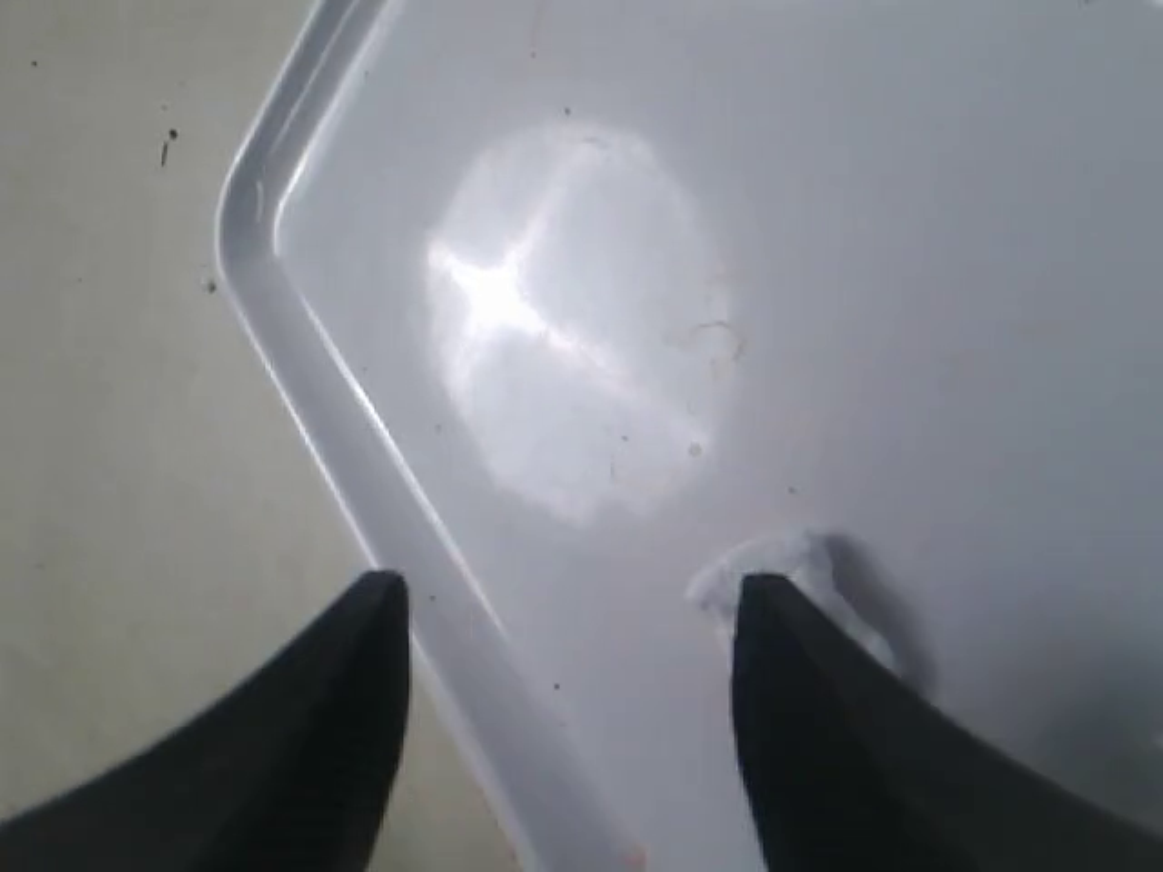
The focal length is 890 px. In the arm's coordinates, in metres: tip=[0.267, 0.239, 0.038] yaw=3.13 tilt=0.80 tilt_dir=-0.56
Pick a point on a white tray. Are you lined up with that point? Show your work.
White tray: at (620, 289)
Where the gripper would land if it went straight down: (758, 588)
Error right in the image: about -0.034 m
Error up in the image: about 0.056 m
Image right, in the arm's axes = (cos(yaw), sin(yaw)) = (cos(3.13), sin(3.13)) = (-1.000, 0.012)
Image up, in the arm's axes = (-sin(yaw), cos(yaw)) = (-0.012, -1.000)
Move = error right * image right + error up * image up = -0.034 * (-1.000, 0.012) + 0.056 * (-0.012, -1.000) = (0.033, -0.056) m
New position = tip + move = (0.267, 0.239) + (0.033, -0.056) = (0.300, 0.183) m
Length of the move = sqrt(0.033^2 + (-0.056)^2) = 0.065 m
Lined up (within 0.02 m)? 0.065 >= 0.02, so no
